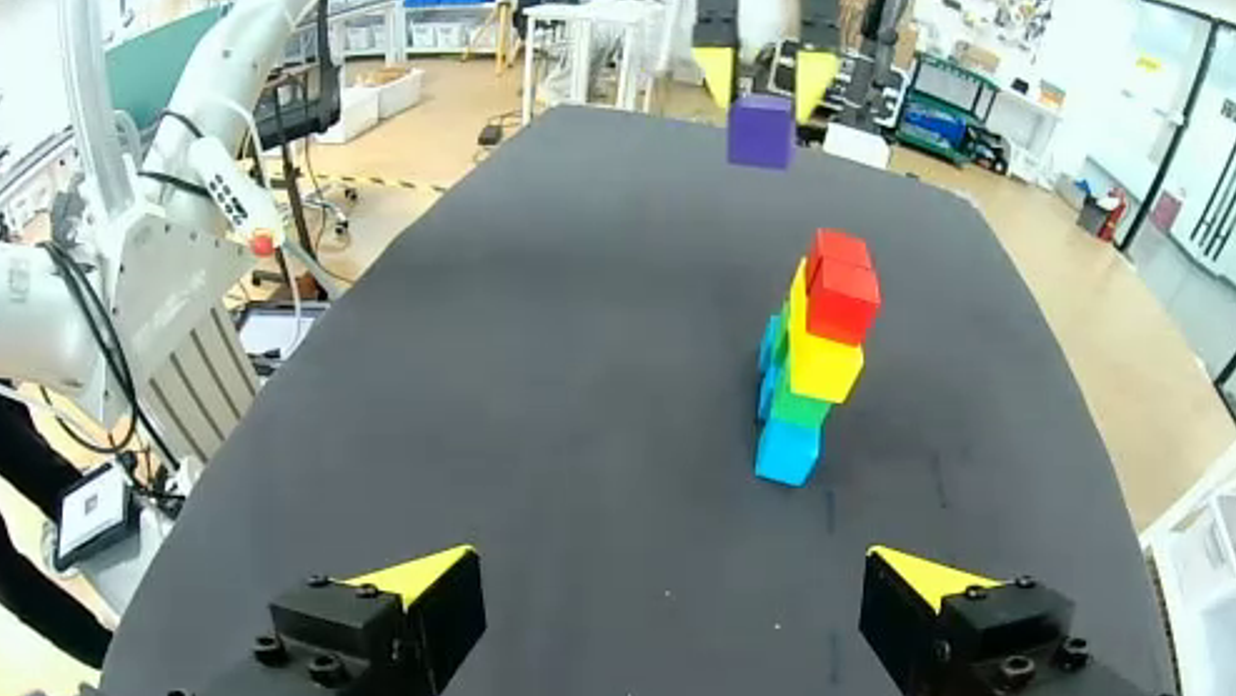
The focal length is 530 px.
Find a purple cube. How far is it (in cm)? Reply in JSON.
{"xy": [761, 136], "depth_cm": 23.4}
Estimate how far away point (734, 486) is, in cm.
30.0
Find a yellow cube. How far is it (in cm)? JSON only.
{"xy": [829, 364], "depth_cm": 26.3}
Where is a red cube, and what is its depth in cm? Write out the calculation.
Pixel: (844, 294)
Edge pixels: (809, 293), (877, 311)
Span in the image = sqrt((877 - 809)**2 + (311 - 293)**2) = 70 px
Actual span ~ 3.5 cm
Depth = focal length * actual span / span in the image = 530 * 3.5 / 70 = 26.5 cm
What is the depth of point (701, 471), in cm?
30.4
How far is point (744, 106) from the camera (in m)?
0.23
